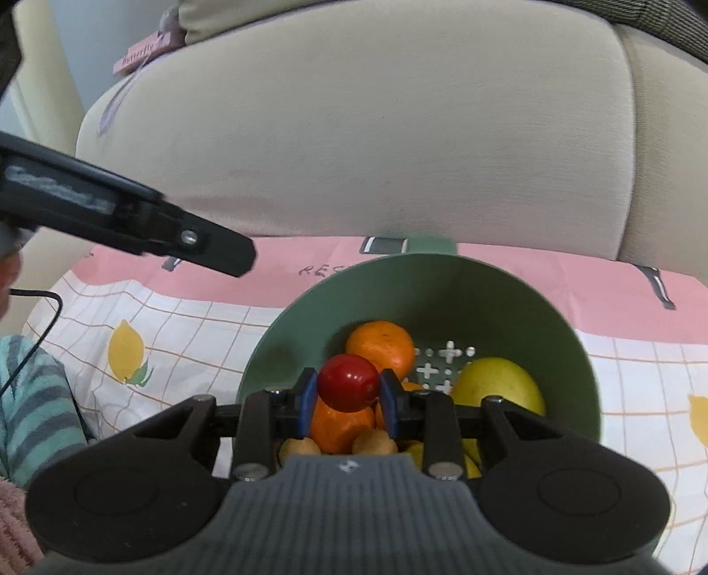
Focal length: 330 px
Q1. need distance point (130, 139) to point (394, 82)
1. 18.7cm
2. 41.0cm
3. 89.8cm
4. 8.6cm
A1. 2

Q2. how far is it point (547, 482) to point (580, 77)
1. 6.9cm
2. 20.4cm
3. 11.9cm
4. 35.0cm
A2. 4

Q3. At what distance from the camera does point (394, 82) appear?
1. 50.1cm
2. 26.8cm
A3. 2

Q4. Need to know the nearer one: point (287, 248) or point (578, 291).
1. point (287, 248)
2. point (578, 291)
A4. 2

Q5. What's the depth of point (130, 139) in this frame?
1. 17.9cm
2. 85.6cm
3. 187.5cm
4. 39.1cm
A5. 4

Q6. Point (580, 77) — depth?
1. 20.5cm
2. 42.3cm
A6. 1

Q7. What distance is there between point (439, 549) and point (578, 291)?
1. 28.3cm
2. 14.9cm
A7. 1

